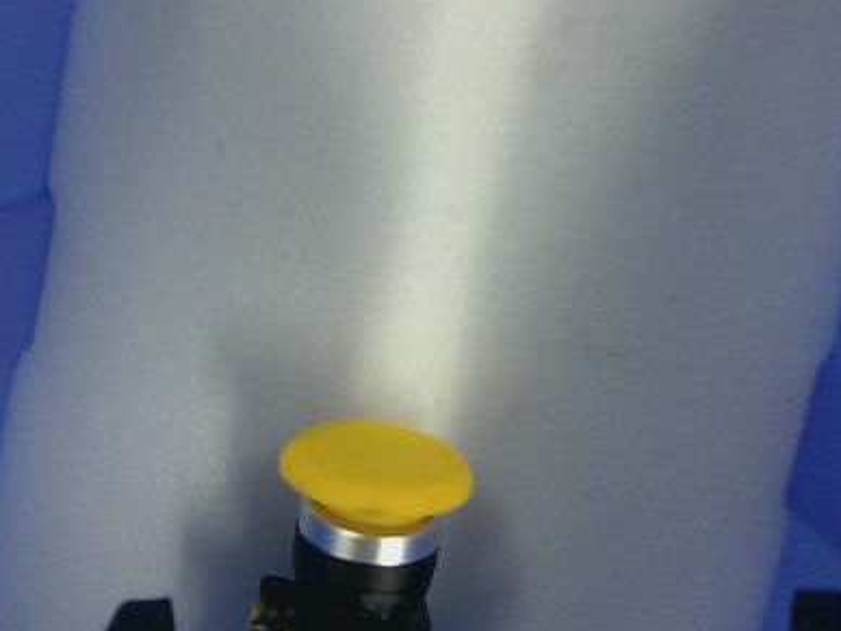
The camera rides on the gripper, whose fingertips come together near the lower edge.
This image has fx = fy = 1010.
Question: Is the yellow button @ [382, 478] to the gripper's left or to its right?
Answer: left

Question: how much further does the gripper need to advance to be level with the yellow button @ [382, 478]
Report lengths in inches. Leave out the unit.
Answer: 1.6

